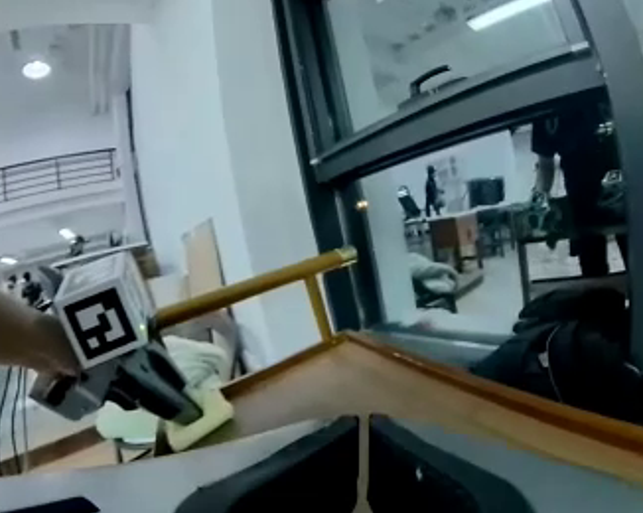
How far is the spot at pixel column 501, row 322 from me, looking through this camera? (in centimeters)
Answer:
Roughly 88.5 centimeters
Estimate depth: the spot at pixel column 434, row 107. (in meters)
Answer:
Roughly 0.623 meters
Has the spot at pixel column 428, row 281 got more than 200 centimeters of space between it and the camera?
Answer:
No
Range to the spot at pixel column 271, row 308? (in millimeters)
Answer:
Roughly 940 millimeters
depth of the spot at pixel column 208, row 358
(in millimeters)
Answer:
Roughly 977 millimeters
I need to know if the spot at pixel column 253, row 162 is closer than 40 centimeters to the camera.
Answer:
No
